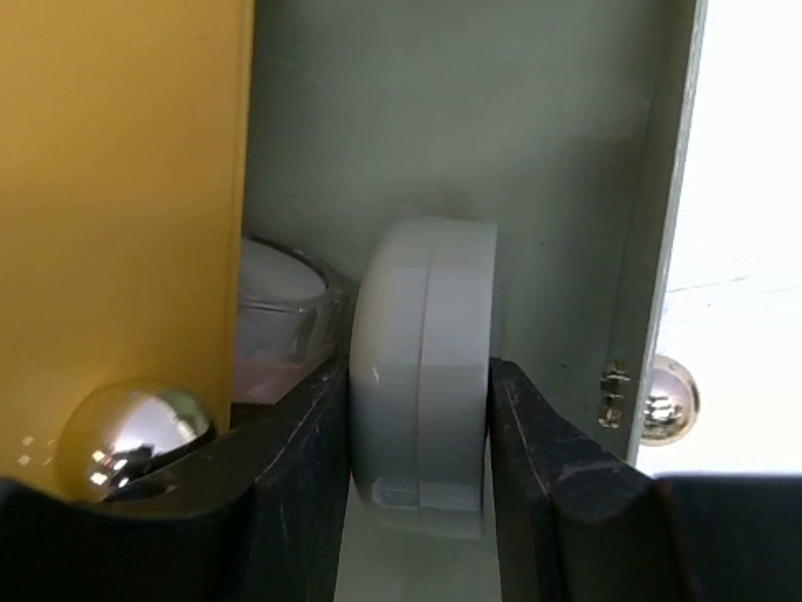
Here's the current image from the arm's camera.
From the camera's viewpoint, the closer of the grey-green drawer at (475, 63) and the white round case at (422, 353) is the white round case.
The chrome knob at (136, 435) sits 10 centimeters from the camera.
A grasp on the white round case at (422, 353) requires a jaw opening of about 3 centimeters.
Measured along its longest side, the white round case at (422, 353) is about 7 centimeters.
